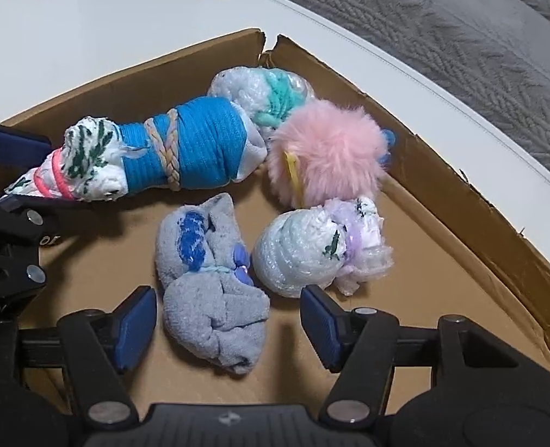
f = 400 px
Operator: Seen from the camera, which is farther off, the point at 391,160 or the point at 67,101?
Robot: The point at 391,160
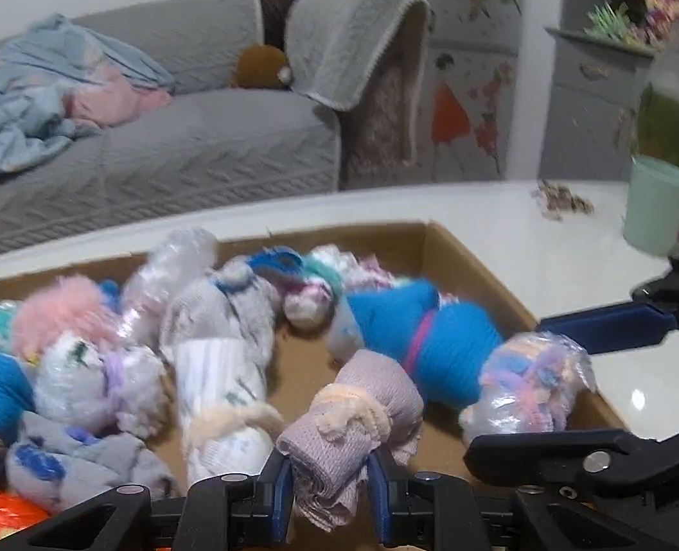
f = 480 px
Operator: Seen from the camera, which is farther off, the point at 624,393 or the point at 344,403?
Robot: The point at 624,393
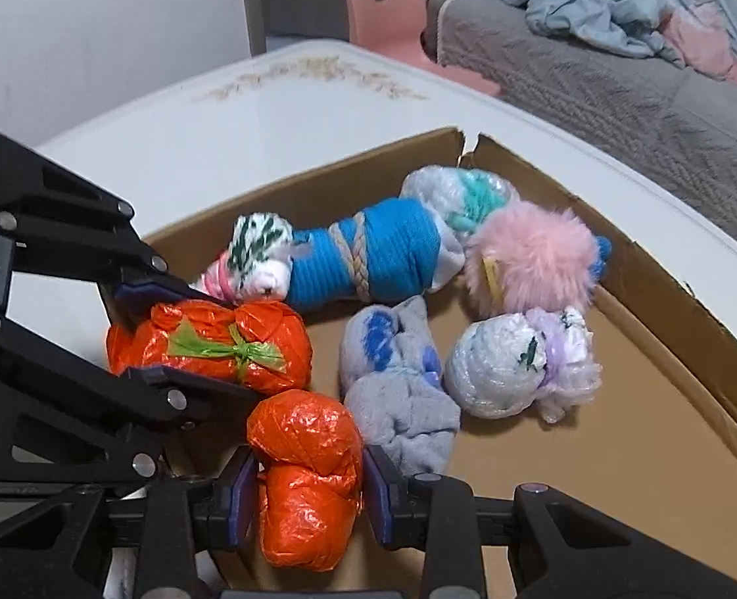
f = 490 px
Operator: Seen from the camera, which is farther off, the point at 210,373 or the point at 13,340?
Robot: The point at 210,373
